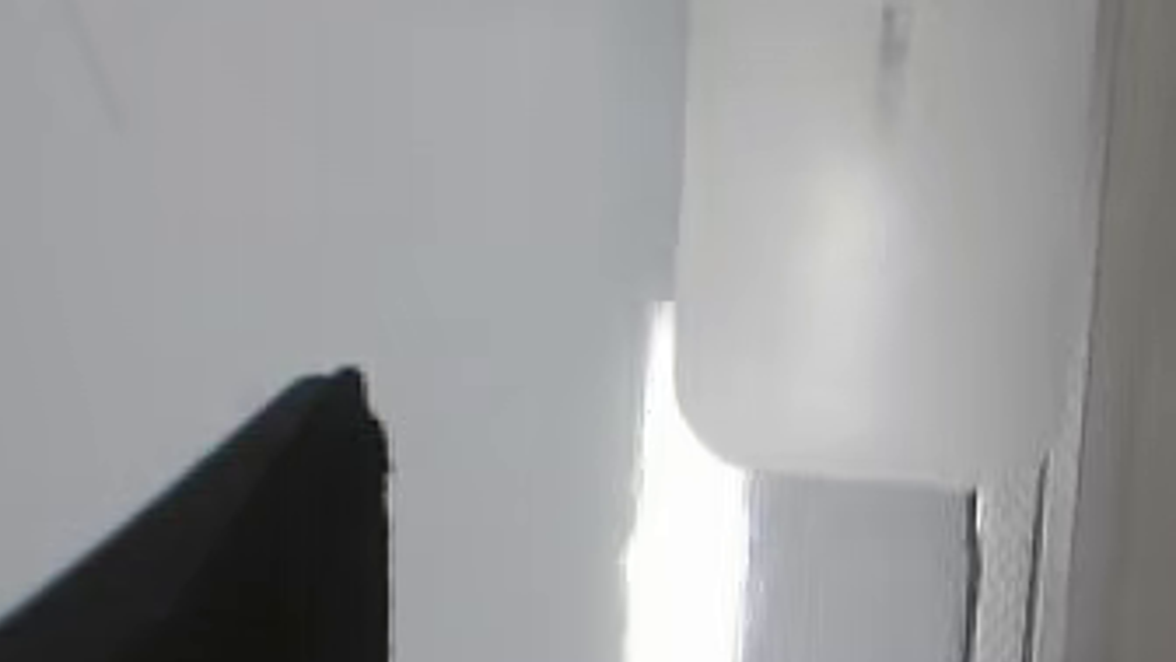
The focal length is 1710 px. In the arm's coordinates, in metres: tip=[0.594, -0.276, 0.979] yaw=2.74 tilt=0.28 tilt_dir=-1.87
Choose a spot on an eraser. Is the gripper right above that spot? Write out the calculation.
Eraser: pixel (897, 54)
Going straight down, the gripper lands at: (829, 144)
Gap right in the picture ≈ 0.011 m
Gap up in the picture ≈ 0.015 m
Picture right, in the arm's axes = (cos(yaw), sin(yaw)) = (cos(2.74), sin(2.74)) = (-0.920, 0.391)
Picture up, in the arm's axes = (-sin(yaw), cos(yaw)) = (-0.391, -0.920)
Move = gap right × picture right + gap up × picture up = 0.011 × (-0.920, 0.391) + 0.015 × (-0.391, -0.920) = (-0.016, -0.009) m
Target = tip + move = (0.594, -0.276) + (-0.016, -0.009) = (0.578, -0.285) m
Length of the move = √((-0.016)² + (-0.009)²) = 0.018 m
Lined up (within 0.02 m)? 0.018 < 0.02, so yes
